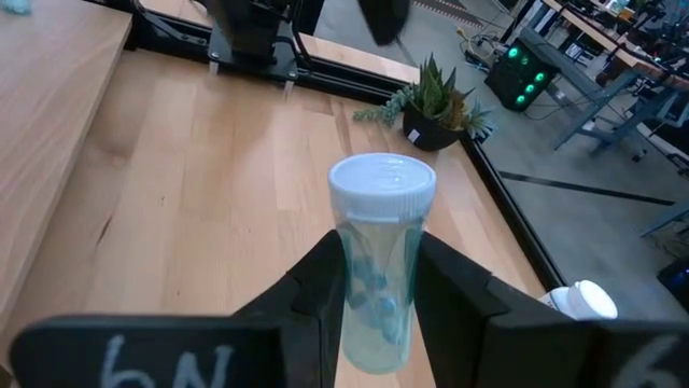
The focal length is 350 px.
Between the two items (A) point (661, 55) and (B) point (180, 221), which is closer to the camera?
(B) point (180, 221)

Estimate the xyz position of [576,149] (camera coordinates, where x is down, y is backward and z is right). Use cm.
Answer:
(-38.4, -327.7, 219.0)

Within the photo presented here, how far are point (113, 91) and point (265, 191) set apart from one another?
20.8 cm

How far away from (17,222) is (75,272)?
0.053 m

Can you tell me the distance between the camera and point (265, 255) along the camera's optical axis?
31.9 cm

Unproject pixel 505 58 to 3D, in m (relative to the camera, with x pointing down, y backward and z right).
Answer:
(-1.237, -3.265, 1.506)

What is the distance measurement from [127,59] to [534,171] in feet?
9.091

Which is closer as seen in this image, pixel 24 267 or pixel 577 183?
pixel 24 267

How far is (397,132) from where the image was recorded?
561 mm

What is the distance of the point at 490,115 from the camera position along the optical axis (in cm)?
51.4

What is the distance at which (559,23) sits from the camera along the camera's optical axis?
3.160 meters

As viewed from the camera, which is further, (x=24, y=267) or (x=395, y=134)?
(x=395, y=134)

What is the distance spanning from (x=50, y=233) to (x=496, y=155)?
8.751ft

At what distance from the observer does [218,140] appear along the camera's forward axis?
39.6 centimetres

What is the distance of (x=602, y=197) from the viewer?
110.10 inches

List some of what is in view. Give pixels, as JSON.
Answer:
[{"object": "clear medicine bottle", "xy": [379, 232]}]

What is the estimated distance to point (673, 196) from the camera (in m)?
3.417

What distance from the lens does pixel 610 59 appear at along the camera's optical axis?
281.9 cm
